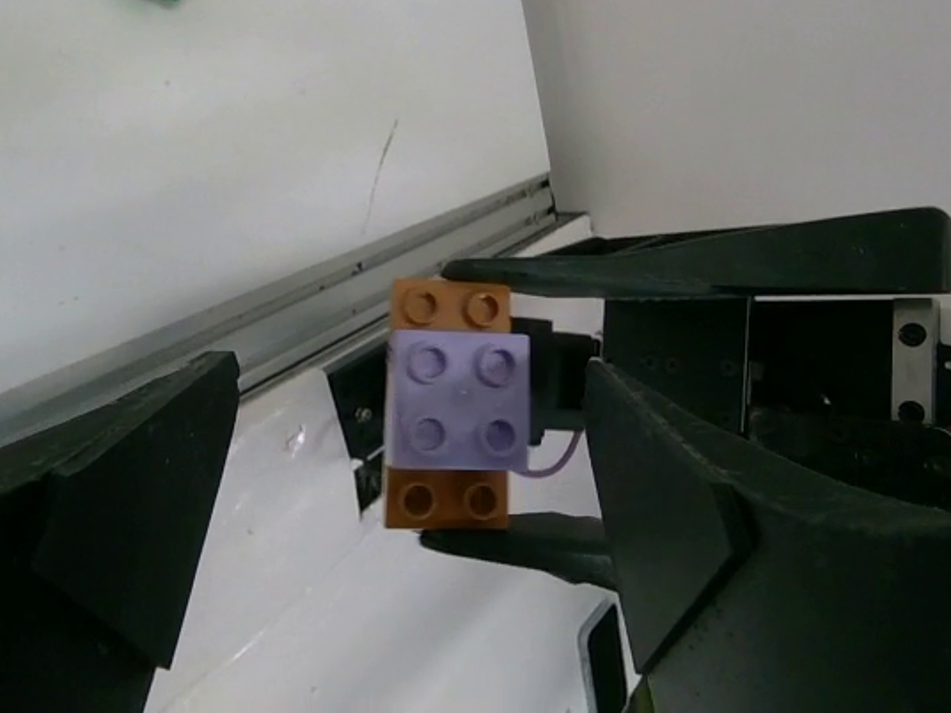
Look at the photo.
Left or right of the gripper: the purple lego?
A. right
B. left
A
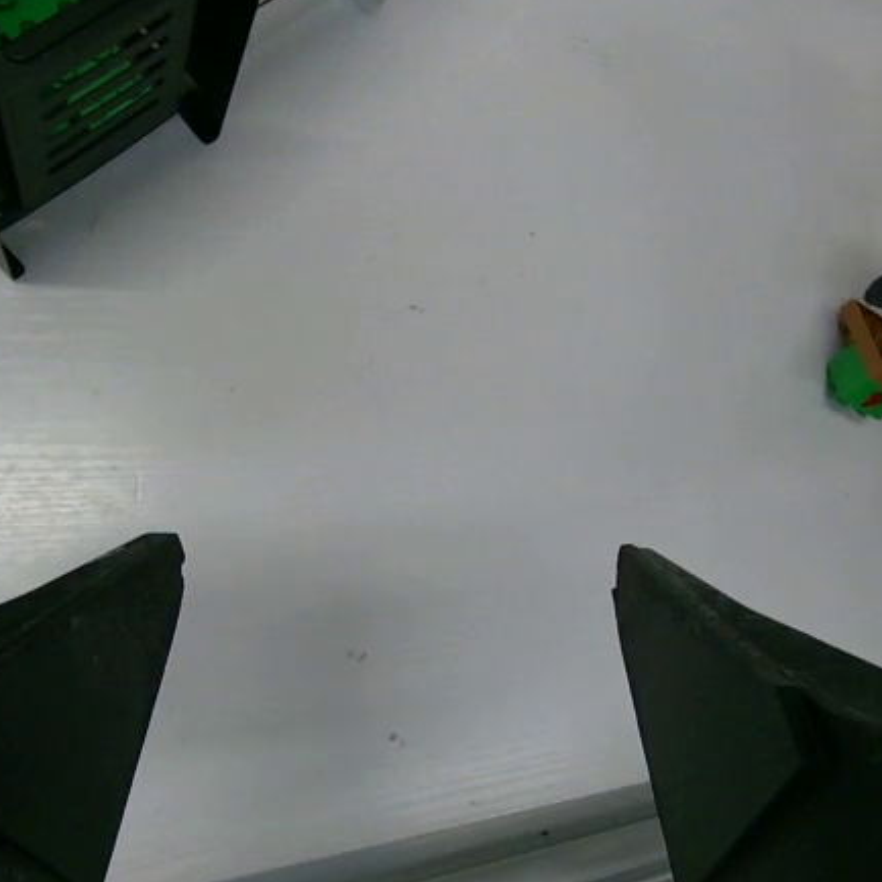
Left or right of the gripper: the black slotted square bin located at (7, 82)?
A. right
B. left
B
